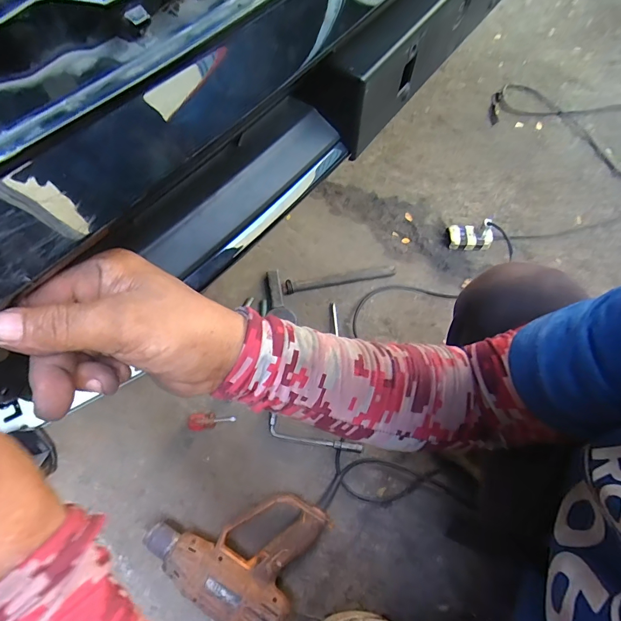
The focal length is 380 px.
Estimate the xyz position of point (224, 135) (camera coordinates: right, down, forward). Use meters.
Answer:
(-0.051, -0.103, 0.225)

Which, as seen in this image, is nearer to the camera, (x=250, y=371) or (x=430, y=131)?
(x=250, y=371)

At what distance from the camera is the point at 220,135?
22.3cm

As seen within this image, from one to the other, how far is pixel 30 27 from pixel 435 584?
0.759 m

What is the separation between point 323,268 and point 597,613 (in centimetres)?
65.4

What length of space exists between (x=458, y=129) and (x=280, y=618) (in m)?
1.042

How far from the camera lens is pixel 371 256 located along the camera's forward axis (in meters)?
0.807

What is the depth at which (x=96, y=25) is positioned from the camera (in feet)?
0.571

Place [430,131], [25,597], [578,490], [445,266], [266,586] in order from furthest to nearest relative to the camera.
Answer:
[430,131]
[445,266]
[266,586]
[578,490]
[25,597]

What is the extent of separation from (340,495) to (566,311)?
0.484 meters

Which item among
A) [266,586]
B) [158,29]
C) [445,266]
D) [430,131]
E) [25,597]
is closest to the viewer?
[25,597]

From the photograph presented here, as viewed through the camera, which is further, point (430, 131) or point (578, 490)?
point (430, 131)

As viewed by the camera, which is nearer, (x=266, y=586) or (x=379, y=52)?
(x=379, y=52)

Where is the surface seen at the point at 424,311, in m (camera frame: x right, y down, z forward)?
(0.225, 0.003, 0.757)

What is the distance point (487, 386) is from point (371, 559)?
17.98 inches

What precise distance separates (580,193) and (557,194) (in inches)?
1.97

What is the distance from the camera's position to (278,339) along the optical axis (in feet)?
0.771

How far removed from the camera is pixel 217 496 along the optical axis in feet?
2.078

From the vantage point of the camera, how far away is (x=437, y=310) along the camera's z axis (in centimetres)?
75.5

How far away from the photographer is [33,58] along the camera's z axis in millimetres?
168

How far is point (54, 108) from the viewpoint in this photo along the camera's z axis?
0.548ft

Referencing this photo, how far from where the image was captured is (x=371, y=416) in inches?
11.00

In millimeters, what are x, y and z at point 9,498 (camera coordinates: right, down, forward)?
(-121, 76, 154)
